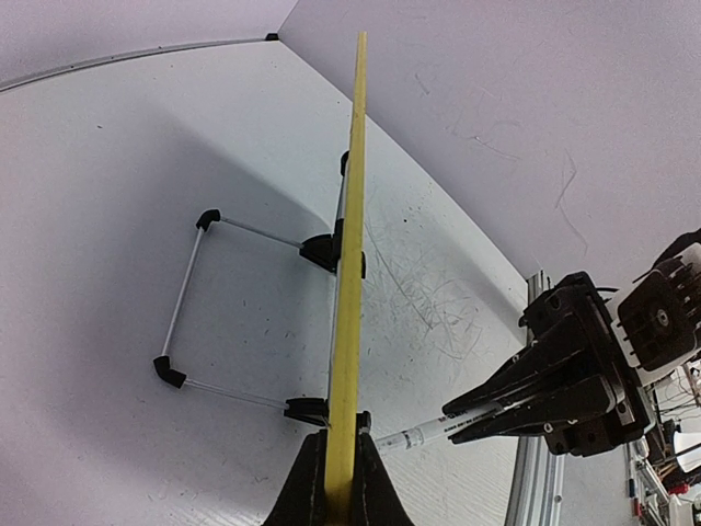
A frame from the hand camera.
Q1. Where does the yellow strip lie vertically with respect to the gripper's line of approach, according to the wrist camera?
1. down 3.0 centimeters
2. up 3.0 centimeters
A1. 2. up 3.0 centimeters

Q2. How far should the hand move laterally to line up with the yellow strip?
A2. right 0.1 centimeters

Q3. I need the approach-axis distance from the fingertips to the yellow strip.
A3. 0.7 centimeters

